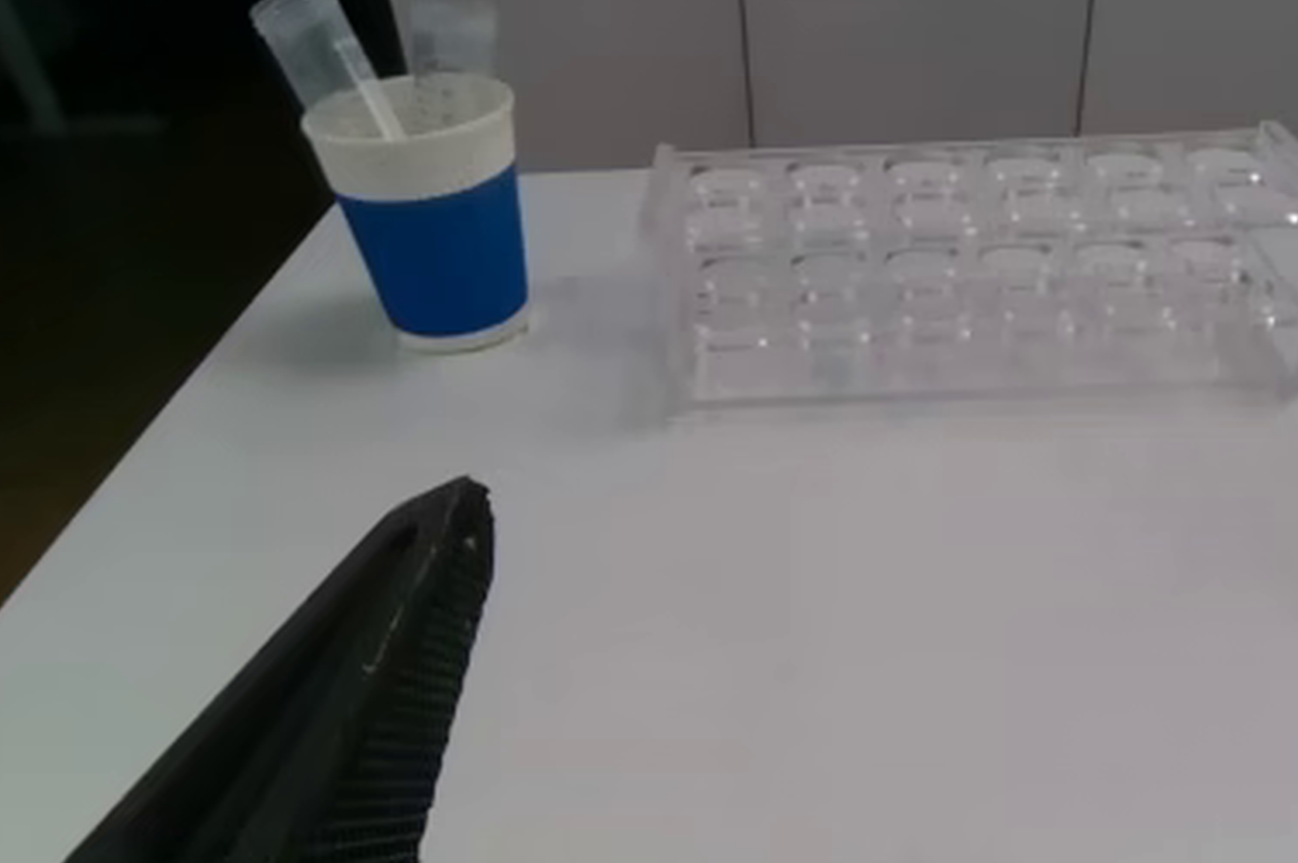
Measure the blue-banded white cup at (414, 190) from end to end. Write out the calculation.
Real size ≈ 10.5 cm
Edge pixels: (406, 79), (427, 347)
Size in pixels = √((427 − 406)² + (347 − 79)²) = 269 px
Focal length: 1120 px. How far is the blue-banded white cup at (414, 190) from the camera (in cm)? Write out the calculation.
Depth = focal length × real size / size in pixels = 1120 × 10.5 / 269 = 43.7 cm
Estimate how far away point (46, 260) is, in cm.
238.7
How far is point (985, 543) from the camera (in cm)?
35.3
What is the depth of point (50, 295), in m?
2.26
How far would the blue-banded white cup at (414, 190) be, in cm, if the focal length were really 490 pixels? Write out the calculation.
Depth = focal length × real size / size in pixels = 490 × 10.5 / 269 = 19.1 cm
